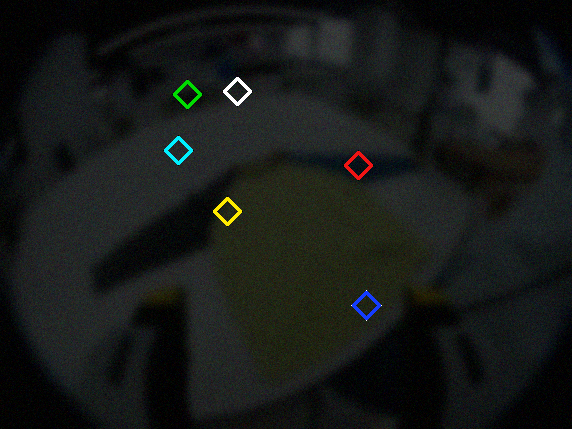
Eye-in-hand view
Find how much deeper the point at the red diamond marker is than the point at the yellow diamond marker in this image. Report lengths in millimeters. 135
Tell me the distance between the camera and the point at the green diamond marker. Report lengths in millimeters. 3254
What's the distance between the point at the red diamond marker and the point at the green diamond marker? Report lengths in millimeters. 4553
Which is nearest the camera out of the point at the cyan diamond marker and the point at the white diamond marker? point at the cyan diamond marker
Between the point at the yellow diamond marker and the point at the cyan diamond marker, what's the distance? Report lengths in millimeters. 376
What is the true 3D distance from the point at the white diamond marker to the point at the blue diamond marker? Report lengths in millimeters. 2435
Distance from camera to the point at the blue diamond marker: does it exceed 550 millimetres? No.
